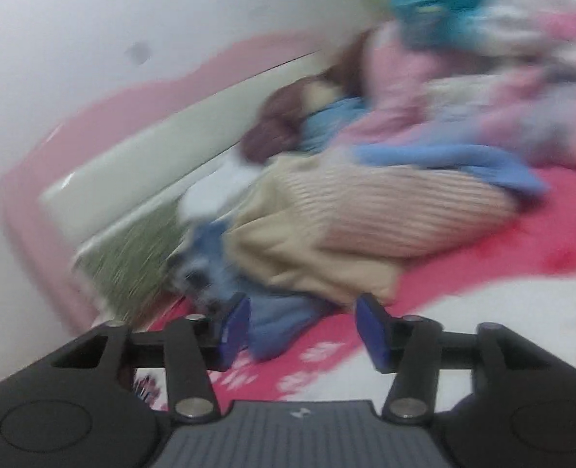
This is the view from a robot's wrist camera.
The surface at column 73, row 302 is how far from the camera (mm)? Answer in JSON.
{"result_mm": 855}
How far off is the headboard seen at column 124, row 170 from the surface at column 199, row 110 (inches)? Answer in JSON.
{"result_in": 13}
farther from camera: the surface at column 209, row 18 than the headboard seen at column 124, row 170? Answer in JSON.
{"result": true}
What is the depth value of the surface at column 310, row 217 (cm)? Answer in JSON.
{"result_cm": 47}
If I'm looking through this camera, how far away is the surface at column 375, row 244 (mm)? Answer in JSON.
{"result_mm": 473}
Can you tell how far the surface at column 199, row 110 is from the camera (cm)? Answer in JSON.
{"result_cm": 112}
